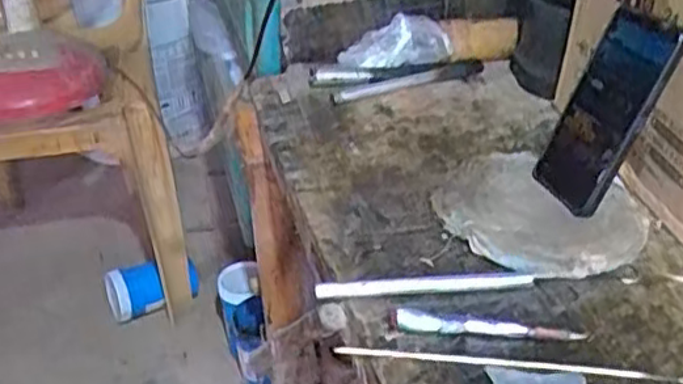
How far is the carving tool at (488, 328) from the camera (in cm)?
53.9
